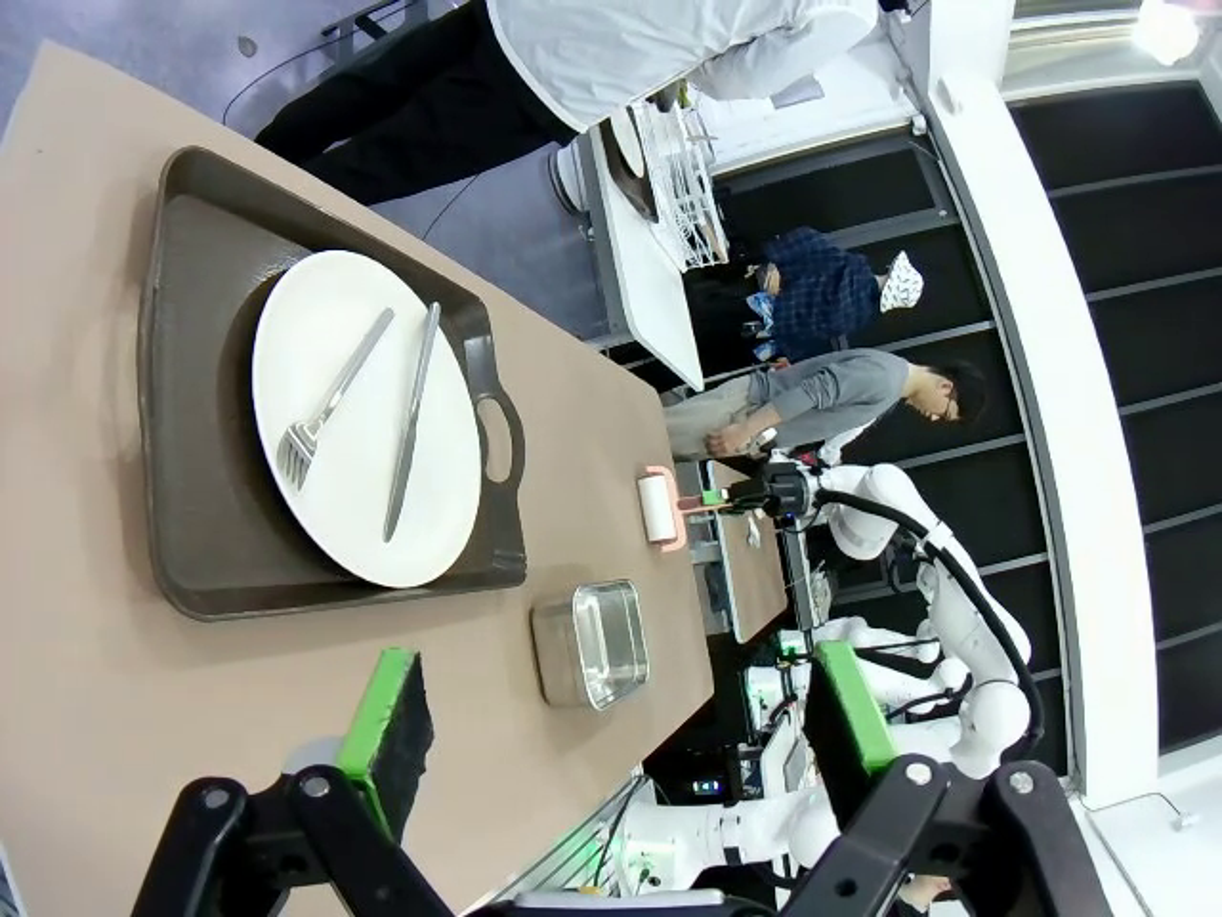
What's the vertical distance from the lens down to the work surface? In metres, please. 0.34 metres
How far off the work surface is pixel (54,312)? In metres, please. 0.00 metres
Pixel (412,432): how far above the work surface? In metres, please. 0.02 metres
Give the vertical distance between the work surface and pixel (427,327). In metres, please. 0.02 metres
